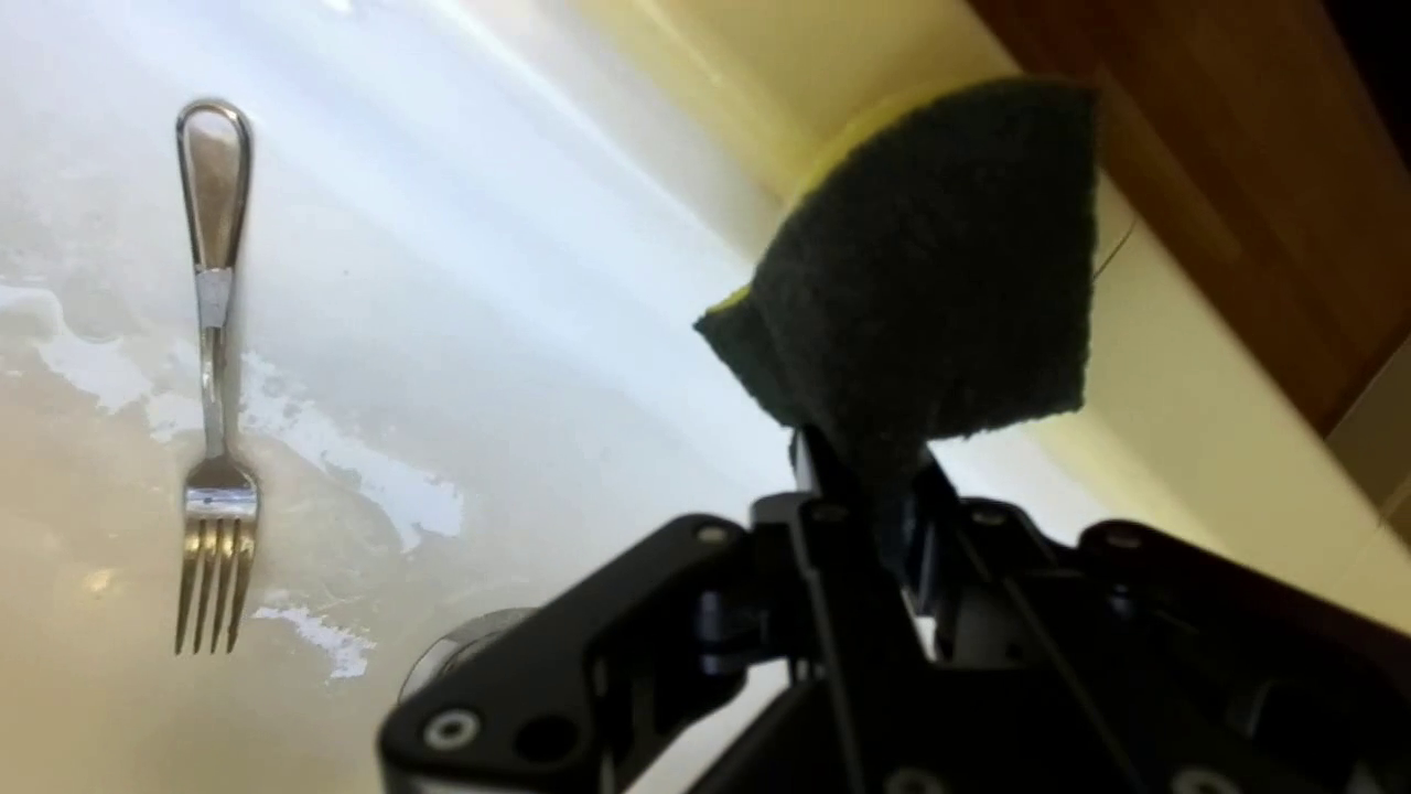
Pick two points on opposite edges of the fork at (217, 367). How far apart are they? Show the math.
Real span ≈ 22.9 cm
Opposite edges: (216, 650), (219, 101)
Span in pixels = sqrt((219 - 216)^2 + (650 - 101)^2) = 549 px
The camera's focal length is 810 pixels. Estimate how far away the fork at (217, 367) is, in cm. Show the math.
Depth = focal length * real span / span in pixels = 810 * 22.9 / 549 = 33.8 cm
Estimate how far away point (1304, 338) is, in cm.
142.7
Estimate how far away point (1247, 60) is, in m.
1.217
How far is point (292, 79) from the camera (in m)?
0.298
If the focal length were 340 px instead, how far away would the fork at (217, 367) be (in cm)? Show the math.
Depth = focal length * real span / span in pixels = 340 * 22.9 / 549 = 14.2 cm
